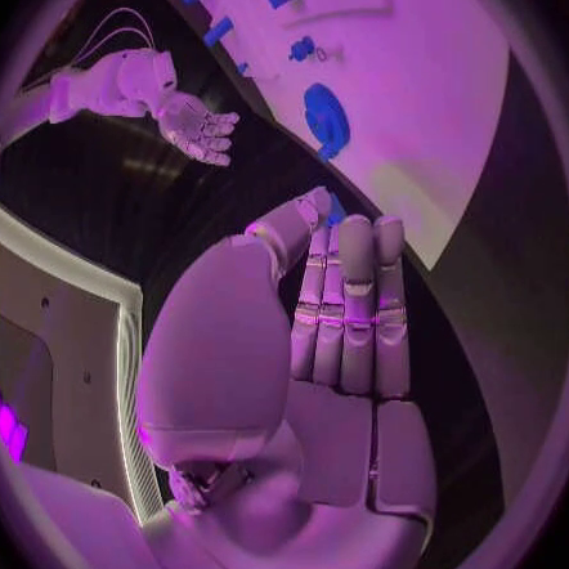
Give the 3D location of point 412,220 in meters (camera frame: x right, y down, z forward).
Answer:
(0.121, -0.047, 0.133)

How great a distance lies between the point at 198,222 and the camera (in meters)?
1.16

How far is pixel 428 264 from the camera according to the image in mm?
141

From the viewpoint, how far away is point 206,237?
1051mm

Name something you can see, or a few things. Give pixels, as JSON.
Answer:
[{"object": "board", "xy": [419, 85]}]

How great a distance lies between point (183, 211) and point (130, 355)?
3.830 ft

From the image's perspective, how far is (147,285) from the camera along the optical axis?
1.47m

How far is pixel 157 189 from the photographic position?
1.08 metres

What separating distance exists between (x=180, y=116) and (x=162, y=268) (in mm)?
1432

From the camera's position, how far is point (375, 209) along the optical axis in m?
0.19

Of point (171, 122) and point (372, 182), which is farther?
point (171, 122)

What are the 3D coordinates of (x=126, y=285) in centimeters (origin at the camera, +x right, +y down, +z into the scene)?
(-170.9, 1.8, 140.0)

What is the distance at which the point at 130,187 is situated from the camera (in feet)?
3.10

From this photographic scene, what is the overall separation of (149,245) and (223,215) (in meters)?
0.97

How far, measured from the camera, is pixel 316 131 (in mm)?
159

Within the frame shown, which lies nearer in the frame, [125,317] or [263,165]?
[263,165]

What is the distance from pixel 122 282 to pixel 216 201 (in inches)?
54.75

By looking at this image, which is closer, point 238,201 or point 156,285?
point 238,201
